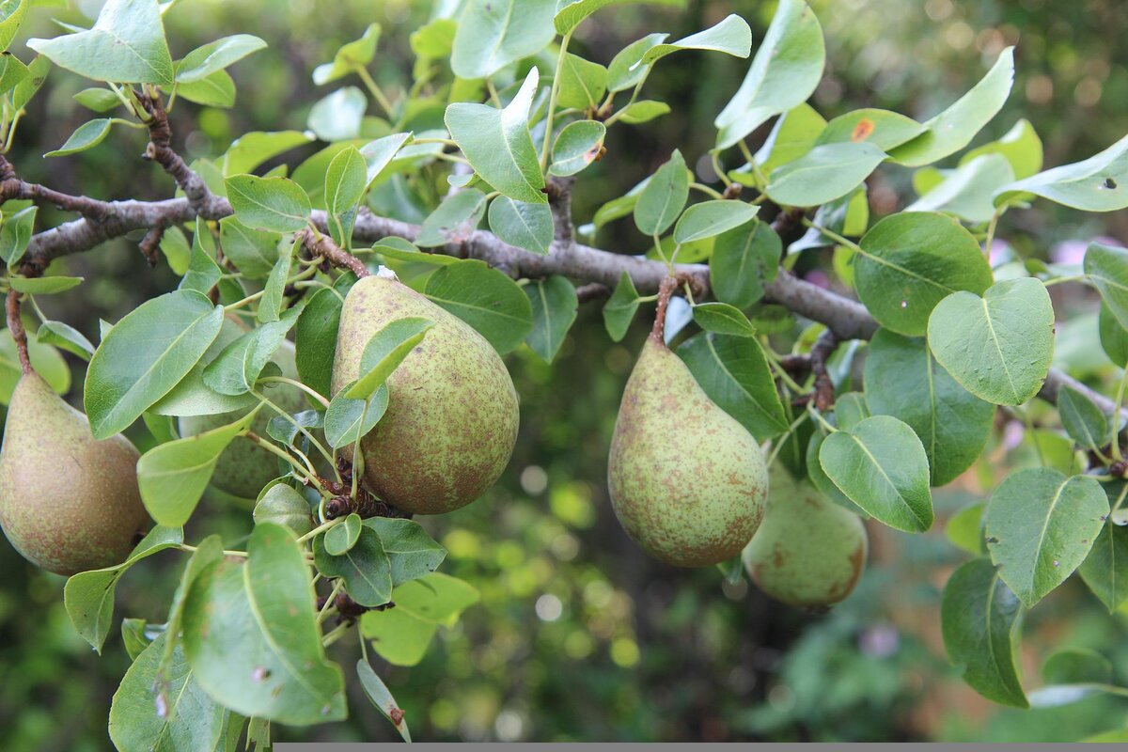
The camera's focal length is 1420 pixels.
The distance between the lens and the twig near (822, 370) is 60 cm.
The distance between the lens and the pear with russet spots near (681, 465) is 52 cm.
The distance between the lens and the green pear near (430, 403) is 46 cm.
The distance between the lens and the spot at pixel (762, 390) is 55 cm.
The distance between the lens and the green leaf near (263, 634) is 40 cm.
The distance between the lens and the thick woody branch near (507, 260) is 57 cm.
